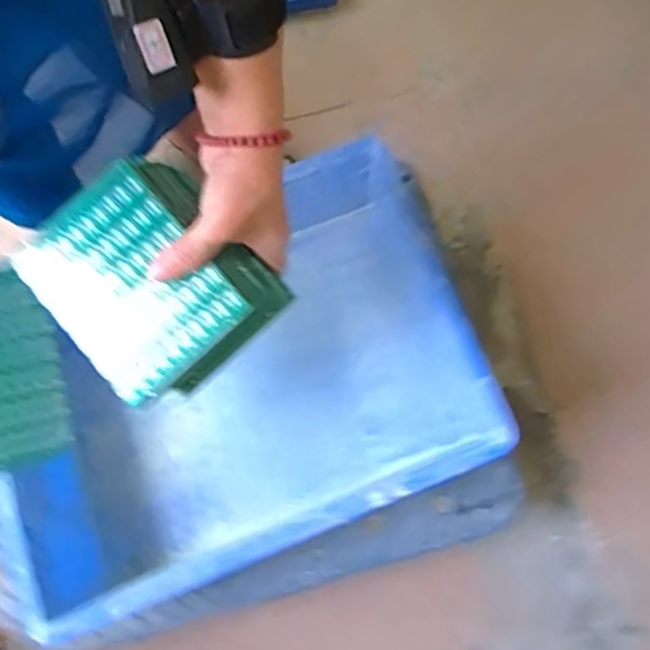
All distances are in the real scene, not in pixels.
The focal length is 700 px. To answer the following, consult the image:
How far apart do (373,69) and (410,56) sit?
6.7 centimetres

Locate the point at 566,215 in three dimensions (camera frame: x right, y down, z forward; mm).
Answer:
(392, -177, 1104)

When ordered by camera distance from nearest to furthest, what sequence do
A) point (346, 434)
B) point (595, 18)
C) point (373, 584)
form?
1. point (346, 434)
2. point (373, 584)
3. point (595, 18)

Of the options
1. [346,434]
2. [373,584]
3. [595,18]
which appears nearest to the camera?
[346,434]

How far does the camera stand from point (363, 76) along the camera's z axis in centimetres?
116.5

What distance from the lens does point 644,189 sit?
1055mm

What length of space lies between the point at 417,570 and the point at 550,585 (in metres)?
0.178

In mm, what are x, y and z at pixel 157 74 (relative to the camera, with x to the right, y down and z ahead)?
(-91, -138, 378)

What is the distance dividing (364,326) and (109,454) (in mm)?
337

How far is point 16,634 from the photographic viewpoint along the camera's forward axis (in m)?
0.861

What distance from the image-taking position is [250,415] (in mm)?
867

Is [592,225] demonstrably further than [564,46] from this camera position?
No

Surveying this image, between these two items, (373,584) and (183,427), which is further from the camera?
(373,584)

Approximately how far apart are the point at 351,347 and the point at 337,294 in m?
0.069

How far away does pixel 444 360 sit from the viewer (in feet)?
2.711

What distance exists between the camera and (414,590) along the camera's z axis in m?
0.995

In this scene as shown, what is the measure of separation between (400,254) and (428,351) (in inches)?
4.78

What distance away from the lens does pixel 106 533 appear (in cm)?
84.1

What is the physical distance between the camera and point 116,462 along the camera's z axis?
2.823ft

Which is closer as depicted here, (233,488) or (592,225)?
(233,488)

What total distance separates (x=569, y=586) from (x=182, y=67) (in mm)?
854

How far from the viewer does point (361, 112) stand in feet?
3.798

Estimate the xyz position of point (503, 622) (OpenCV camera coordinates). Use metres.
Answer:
(0.236, 0.387, 0.954)
